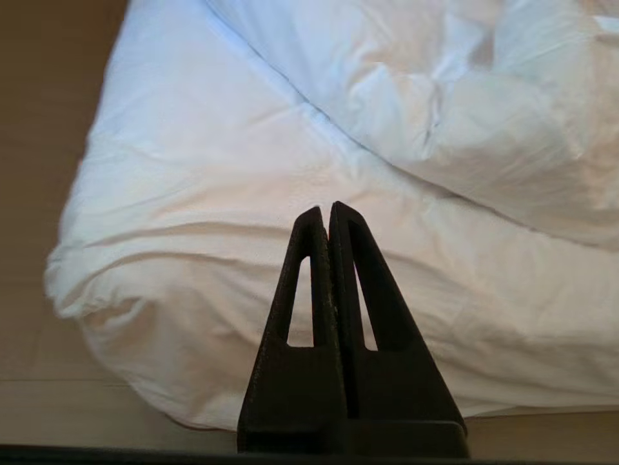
The depth at the duvet near <489, 130> is 441 mm.
Measured in 3D, the distance from the duvet near <489, 130> to point <340, 135> is 179 mm.
The depth at point <374, 77> is 502 mm.
Point <549, 374> lies at roughly 595 mm from the camera.
Of point <45, 314> and point <258, 265>, the lower depth value goes to point <258, 265>.
